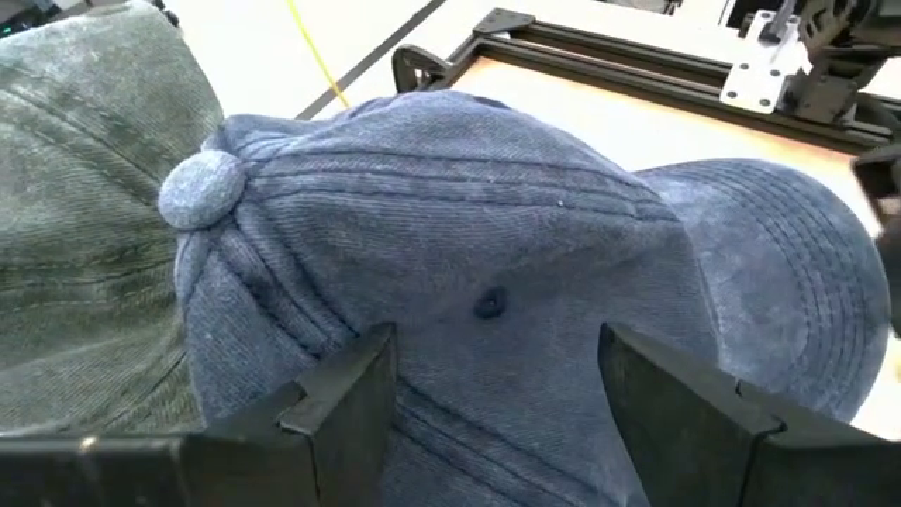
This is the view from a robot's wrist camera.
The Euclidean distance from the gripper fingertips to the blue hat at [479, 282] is 0.6 in.
